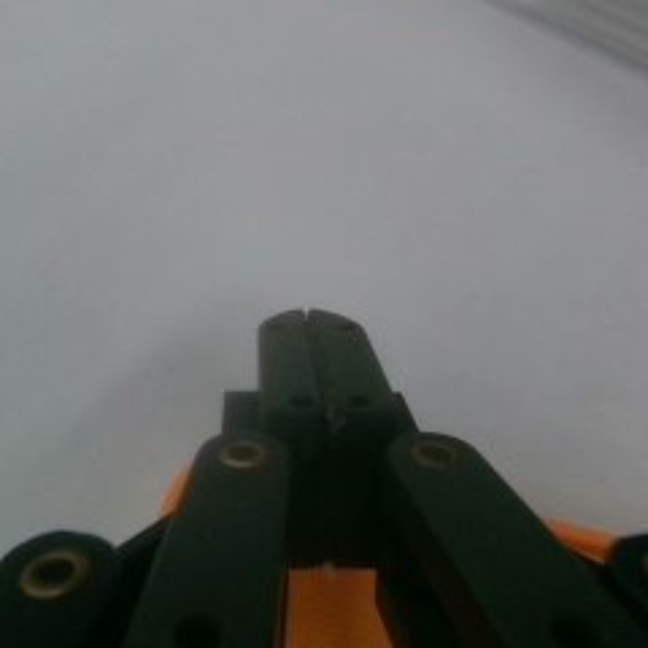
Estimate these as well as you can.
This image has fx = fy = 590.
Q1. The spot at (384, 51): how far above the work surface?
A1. About 0 mm.

